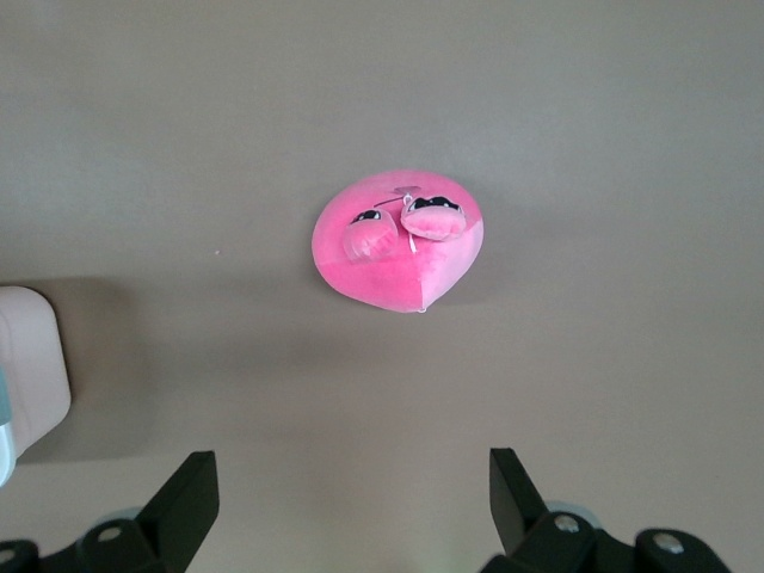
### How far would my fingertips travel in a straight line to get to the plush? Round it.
28 centimeters.

